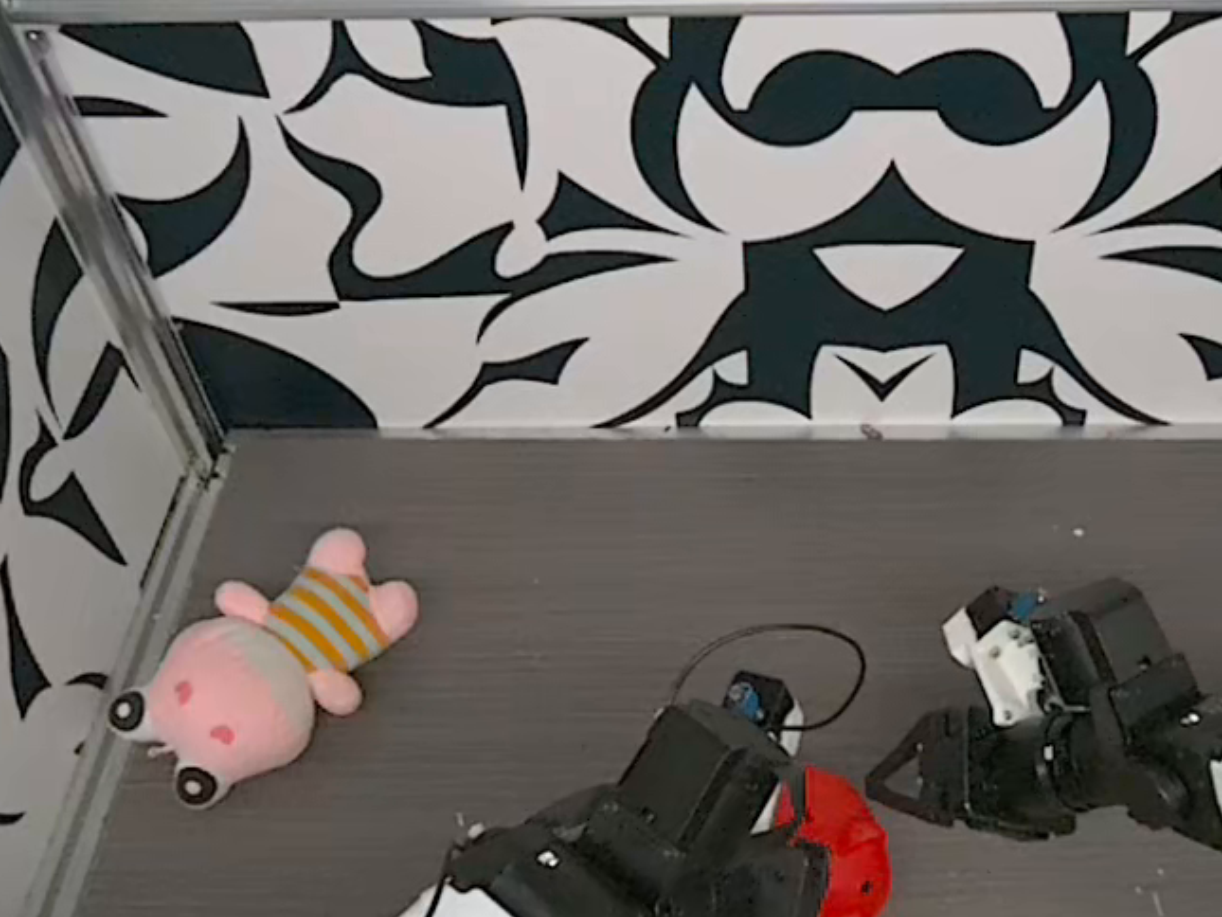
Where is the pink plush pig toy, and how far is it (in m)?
(243, 688), 0.977 m
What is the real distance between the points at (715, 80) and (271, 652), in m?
0.51
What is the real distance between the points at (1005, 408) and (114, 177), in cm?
72.5
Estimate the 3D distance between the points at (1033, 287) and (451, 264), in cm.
46.6
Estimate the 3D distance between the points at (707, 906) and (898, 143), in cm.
61.8
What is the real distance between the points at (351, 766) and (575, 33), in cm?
53.4
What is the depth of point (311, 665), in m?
1.02
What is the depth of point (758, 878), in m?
0.74
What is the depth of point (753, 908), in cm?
73.7
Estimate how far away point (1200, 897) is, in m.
0.97
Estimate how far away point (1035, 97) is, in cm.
103.7
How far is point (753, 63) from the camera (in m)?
1.01
